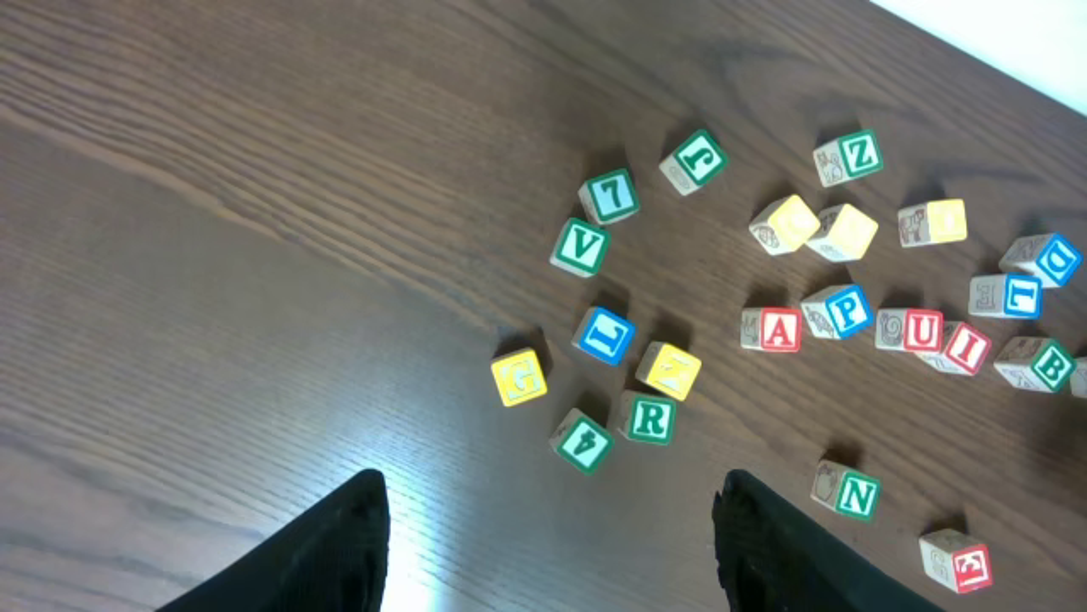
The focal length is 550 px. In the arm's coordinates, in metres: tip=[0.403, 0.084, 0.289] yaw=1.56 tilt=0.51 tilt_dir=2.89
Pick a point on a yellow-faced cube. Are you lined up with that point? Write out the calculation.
Yellow-faced cube: at (515, 368)
Spot straight below the gripper: (490, 375)
Gap right in the image ≈ 0.016 m
Gap up in the image ≈ 0.004 m
Image right, in the arm's axes = (cos(yaw), sin(yaw)) = (cos(1.56), sin(1.56)) = (0.011, 1.000)
Image up, in the arm's axes = (-sin(yaw), cos(yaw)) = (-1.000, 0.011)
Move = gap right · image right + gap up · image up = 0.016 · (0.011, 1.000) + 0.004 · (-1.000, 0.011) = (-0.004, 0.016) m
Goal = tip + move = (0.403, 0.084) + (-0.004, 0.016) = (0.399, 0.100) m
Distance to move = √((-0.004)² + 0.016²) = 0.016 m
Lined up (within 0.02 m)? 0.016 < 0.02, so yes
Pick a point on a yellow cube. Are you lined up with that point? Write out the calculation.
Yellow cube: at (670, 366)
Spot straight below the gripper: (490, 375)
Gap right in the image ≈ 0.120 m
Gap up in the image ≈ 0.005 m
Image right, in the arm's axes = (cos(yaw), sin(yaw)) = (cos(1.56), sin(1.56)) = (0.011, 1.000)
Image up, in the arm's axes = (-sin(yaw), cos(yaw)) = (-1.000, 0.011)
Move = gap right · image right + gap up · image up = 0.120 · (0.011, 1.000) + 0.005 · (-1.000, 0.011) = (-0.004, 0.120) m
Goal = tip + move = (0.403, 0.084) + (-0.004, 0.120) = (0.399, 0.204) m
Distance to move = √((-0.004)² + 0.120²) = 0.120 m
Lined up (within 0.02 m)? 0.120 ≥ 0.02, so no
